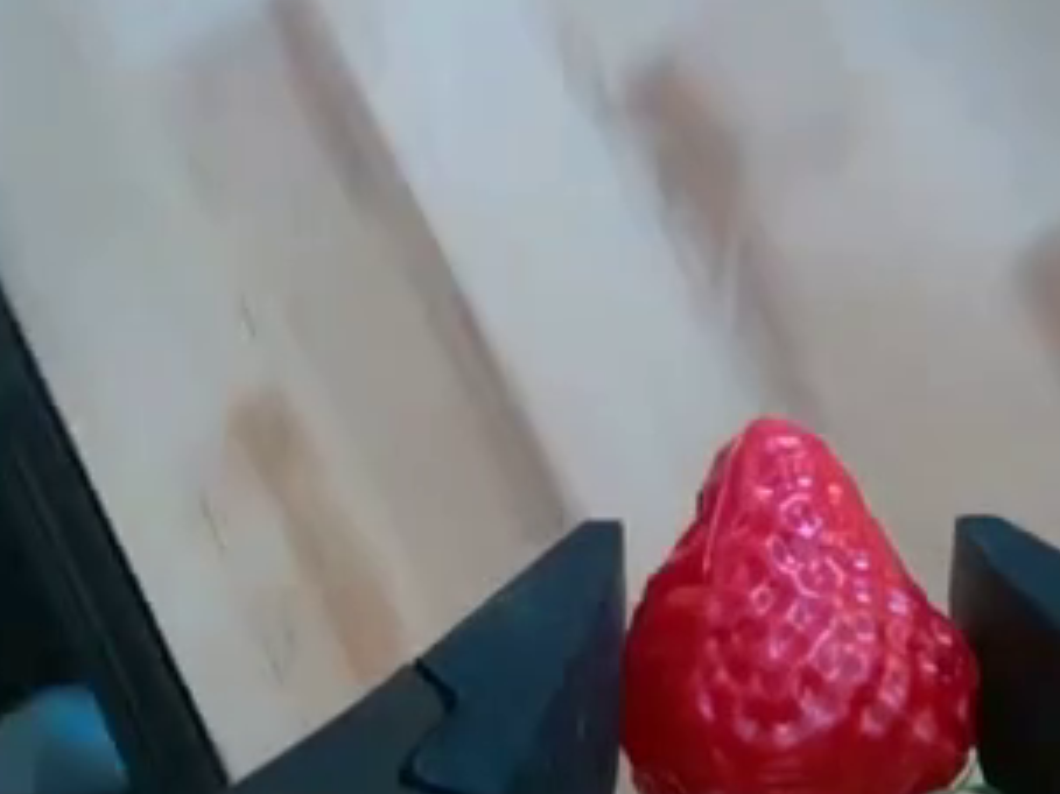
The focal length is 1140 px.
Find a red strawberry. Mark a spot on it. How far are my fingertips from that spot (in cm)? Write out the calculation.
Where the fingertips would meet: pixel (808, 557), depth: about 10.9 cm
Red strawberry: pixel (795, 662), depth: about 8.4 cm
Forward = object depth - fingertip depth = 8.4 - 10.9 = -2.5 cm
Right of the fingertips: about -0.3 cm
Down from the fingertips: about 0.4 cm
Total distance = sqrt(forward^2 + right^2 + down^2) = sqrt((-2.5)^2 + (-0.3)^2 + 0.4^2) = 2.5 cm
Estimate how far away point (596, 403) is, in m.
0.21
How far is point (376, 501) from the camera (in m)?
0.22
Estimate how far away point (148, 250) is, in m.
0.23
